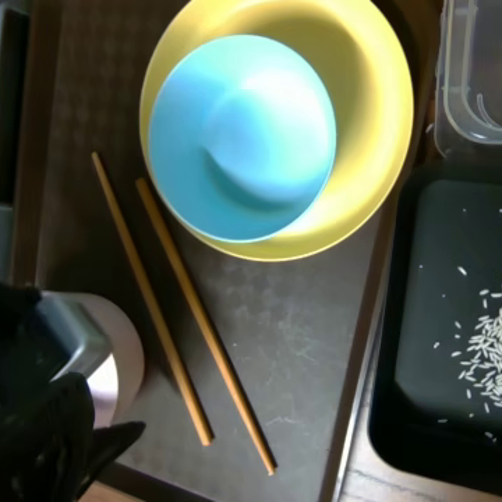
State the distance between the gripper fingertips and the yellow plate near (336,29). (Unit: cm) Tell me briefly.
Answer:
Estimated at 25.8 cm.
L/R offset to the black tray near (455,232) from the tips? (Unit: cm) Tell me briefly.
Answer:
9.0 cm right, approximately.
Along the approach direction, how far is the black tray near (455,232) past the fingertips? (Unit: cm) Tell me briefly.
Answer:
Approx. 19.2 cm.
